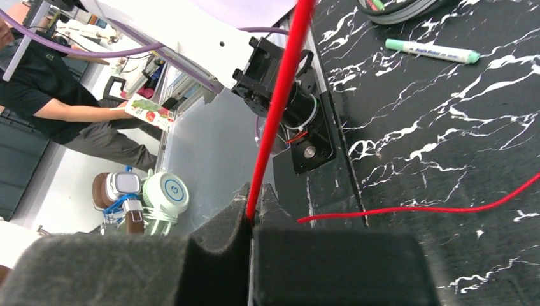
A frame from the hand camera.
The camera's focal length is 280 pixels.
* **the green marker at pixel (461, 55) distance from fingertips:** 30.2 centimeters
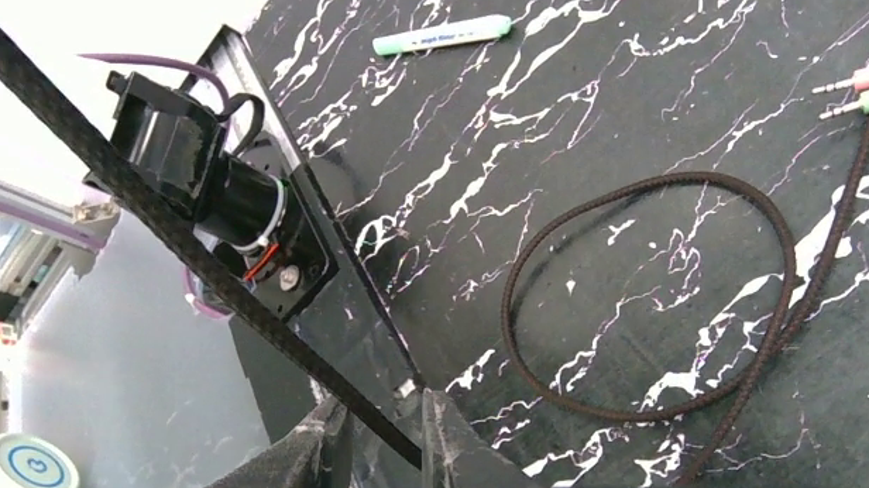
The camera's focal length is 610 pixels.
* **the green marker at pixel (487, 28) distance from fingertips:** 32.7 centimeters
